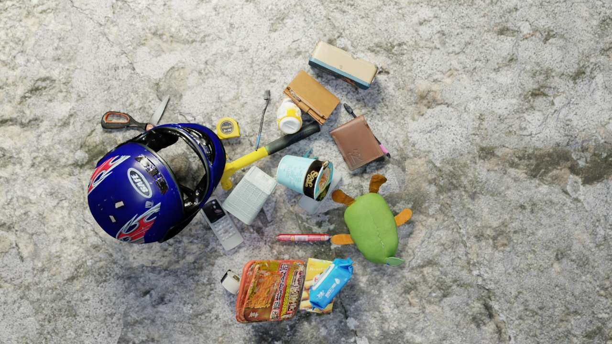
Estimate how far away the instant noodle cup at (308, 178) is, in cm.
111.8
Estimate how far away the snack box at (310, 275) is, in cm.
118.5
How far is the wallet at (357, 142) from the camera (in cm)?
115.2
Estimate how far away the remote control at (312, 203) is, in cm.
117.1
